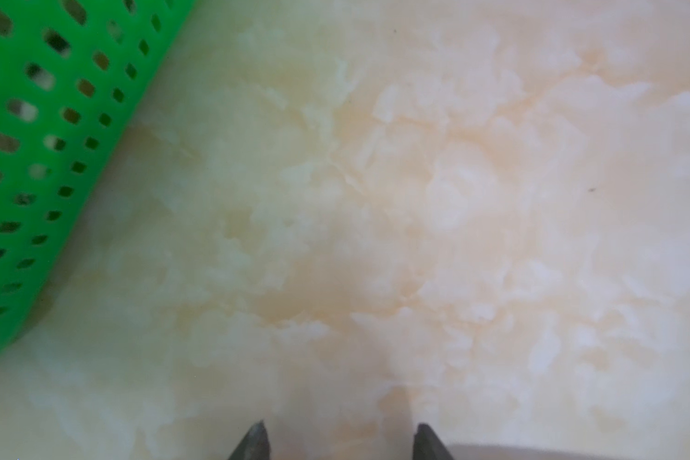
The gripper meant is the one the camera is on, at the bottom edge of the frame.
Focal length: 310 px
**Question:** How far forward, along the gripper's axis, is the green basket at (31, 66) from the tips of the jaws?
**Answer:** ~1.3 cm

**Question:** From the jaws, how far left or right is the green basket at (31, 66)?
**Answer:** 6.2 cm left

